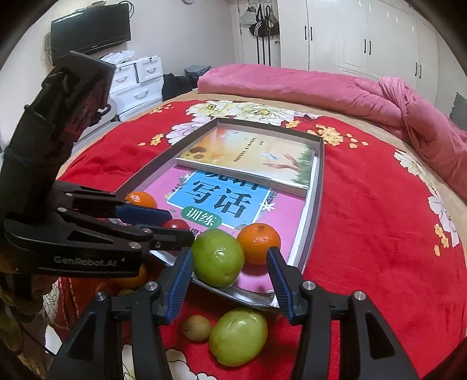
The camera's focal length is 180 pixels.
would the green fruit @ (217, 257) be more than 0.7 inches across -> Yep.
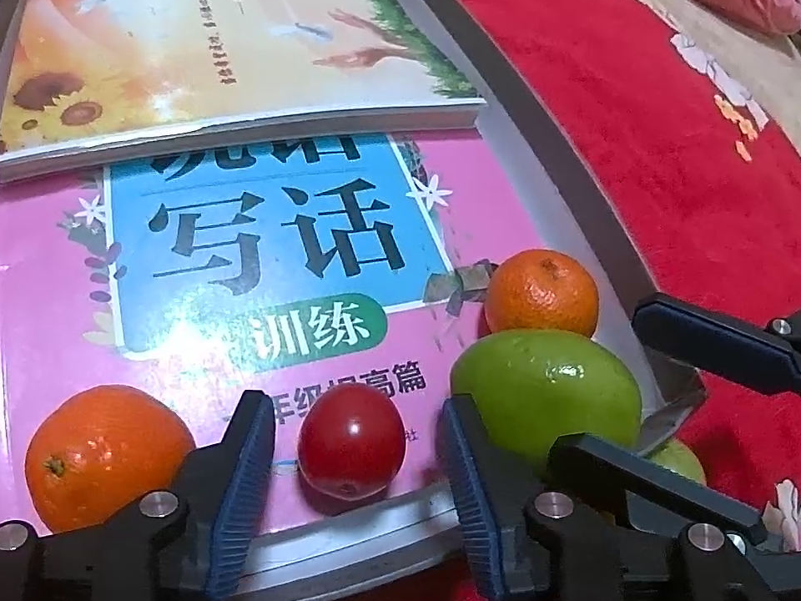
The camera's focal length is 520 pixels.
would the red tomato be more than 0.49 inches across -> Yep.
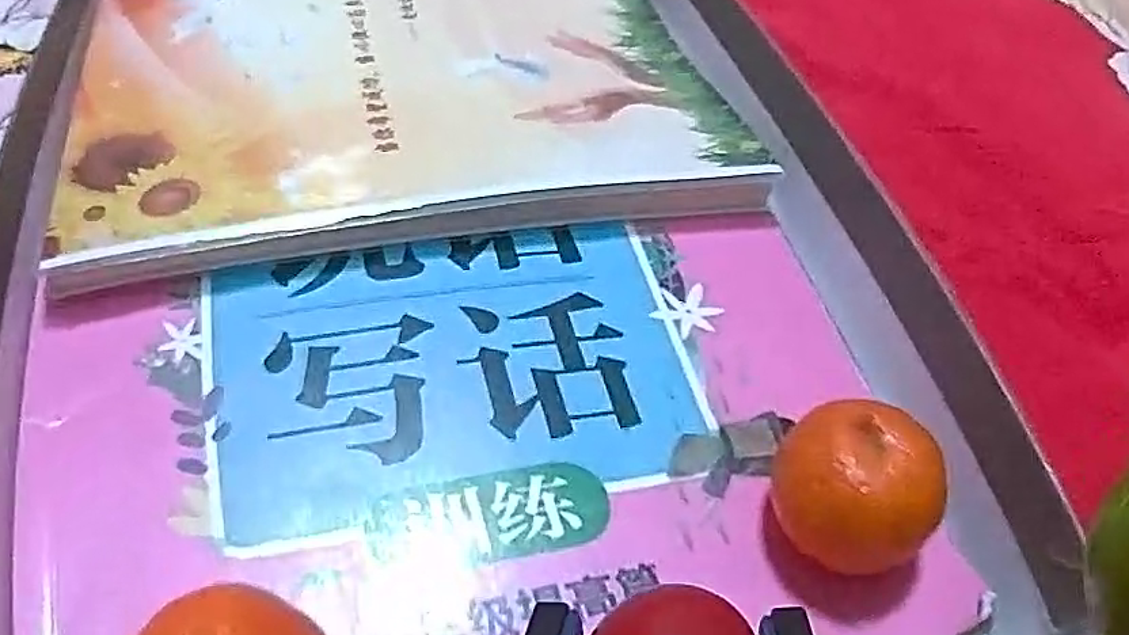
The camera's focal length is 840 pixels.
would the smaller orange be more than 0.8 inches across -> Yep.
